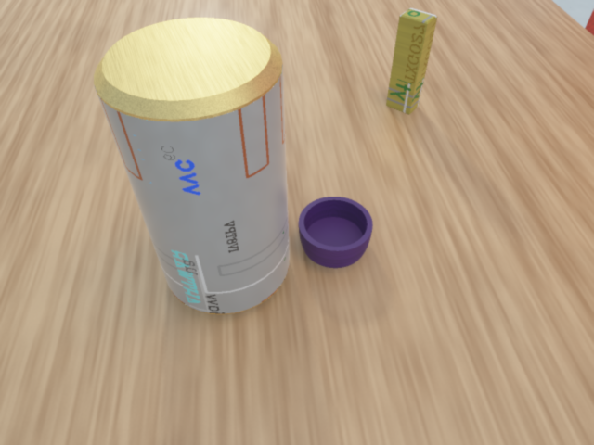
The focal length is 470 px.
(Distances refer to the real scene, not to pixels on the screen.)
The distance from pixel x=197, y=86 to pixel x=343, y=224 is 13.9 centimeters.
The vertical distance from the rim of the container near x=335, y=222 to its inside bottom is 1.3 centimeters.
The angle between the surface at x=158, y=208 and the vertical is 0°.
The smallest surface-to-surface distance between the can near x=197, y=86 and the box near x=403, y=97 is 15.0 centimeters.
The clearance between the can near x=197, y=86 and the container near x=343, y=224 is 0.7 centimeters.
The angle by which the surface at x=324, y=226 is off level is 0°.
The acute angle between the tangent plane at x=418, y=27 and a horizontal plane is 90°.
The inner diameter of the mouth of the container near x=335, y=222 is 3.4 centimeters.
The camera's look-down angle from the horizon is 48°.
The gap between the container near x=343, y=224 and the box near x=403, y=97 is 11.8 centimeters.
